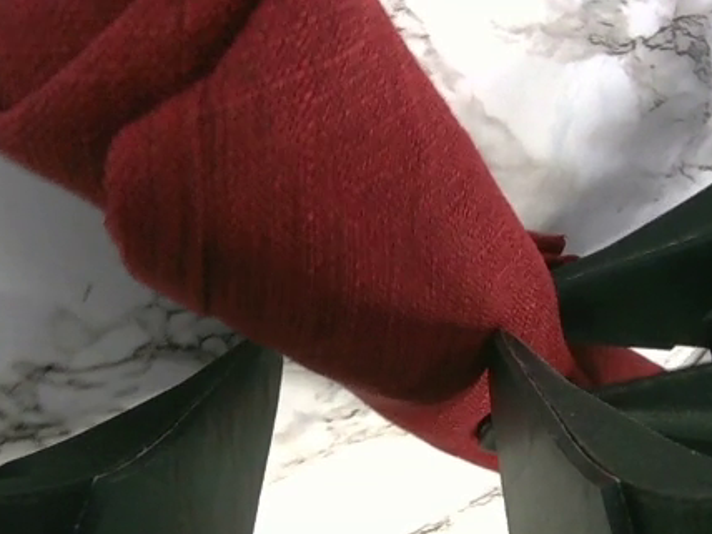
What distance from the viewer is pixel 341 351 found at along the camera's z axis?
0.373 ft

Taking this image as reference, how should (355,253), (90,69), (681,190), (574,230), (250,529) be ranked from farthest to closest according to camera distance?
(681,190) > (574,230) > (250,529) > (355,253) > (90,69)

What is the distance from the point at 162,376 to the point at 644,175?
0.537ft

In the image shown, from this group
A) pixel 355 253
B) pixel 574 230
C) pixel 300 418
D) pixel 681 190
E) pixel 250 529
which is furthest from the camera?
pixel 681 190

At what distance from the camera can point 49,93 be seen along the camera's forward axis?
0.08 meters

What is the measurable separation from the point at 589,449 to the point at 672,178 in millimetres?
175

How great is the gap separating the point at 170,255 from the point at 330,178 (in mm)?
24

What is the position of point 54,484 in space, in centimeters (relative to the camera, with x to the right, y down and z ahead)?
(-3.0, 2.1, 6.6)

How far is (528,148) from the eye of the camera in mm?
169

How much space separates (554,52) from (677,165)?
94mm

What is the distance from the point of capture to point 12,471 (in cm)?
7.6

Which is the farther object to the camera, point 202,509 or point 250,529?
point 250,529

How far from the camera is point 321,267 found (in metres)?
0.10

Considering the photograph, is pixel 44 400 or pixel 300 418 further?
pixel 300 418

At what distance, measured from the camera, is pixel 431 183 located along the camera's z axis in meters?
0.11

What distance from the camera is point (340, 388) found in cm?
18.0

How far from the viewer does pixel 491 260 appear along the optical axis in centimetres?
12.8

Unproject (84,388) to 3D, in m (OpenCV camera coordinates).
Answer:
(-0.053, 0.024, 0.132)

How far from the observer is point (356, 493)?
217mm

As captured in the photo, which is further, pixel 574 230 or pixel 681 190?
pixel 681 190

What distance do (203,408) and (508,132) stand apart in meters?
0.10

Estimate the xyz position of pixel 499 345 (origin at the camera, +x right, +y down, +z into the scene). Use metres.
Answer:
(0.030, 0.016, 0.132)

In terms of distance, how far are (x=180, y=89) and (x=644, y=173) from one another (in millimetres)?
175
